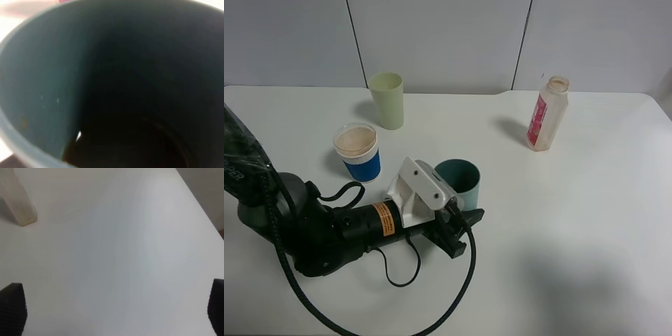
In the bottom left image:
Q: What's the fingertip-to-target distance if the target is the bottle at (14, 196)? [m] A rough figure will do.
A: 0.38
